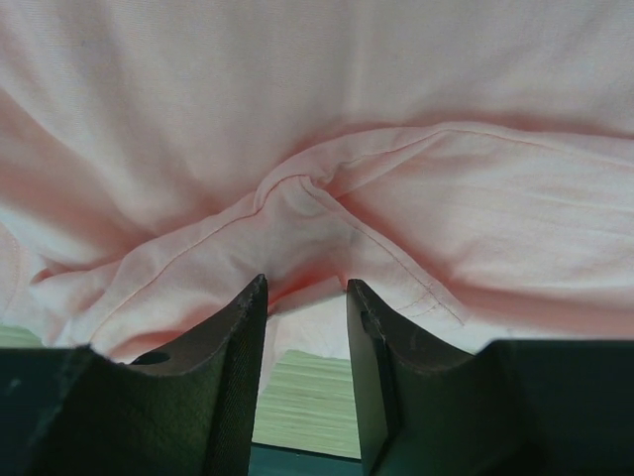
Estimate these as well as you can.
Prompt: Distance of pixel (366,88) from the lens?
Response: 0.134m.

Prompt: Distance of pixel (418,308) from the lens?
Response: 0.170m.

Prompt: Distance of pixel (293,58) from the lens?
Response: 0.131m.

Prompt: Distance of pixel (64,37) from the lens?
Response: 0.139m.

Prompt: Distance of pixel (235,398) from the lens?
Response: 0.084m.

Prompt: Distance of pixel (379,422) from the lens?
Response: 0.083m.

